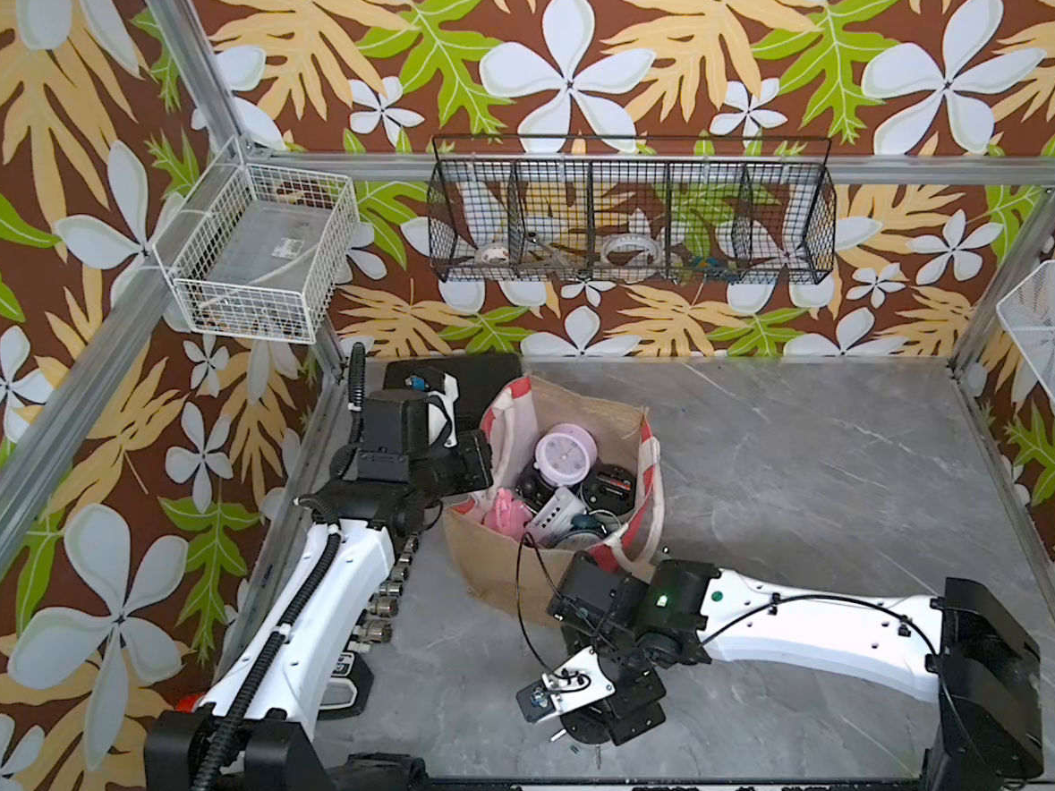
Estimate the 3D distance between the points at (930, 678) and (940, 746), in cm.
9.7
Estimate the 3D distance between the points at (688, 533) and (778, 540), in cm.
13.6
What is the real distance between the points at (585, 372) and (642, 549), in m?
0.469
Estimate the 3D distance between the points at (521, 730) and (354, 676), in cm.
23.1
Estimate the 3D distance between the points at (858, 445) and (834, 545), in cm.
21.0
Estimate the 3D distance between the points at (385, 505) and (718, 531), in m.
0.571
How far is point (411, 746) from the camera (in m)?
0.813
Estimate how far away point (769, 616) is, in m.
0.514
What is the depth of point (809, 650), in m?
0.493
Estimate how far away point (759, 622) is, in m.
0.516
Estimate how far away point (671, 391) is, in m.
1.183
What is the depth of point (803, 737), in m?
0.822
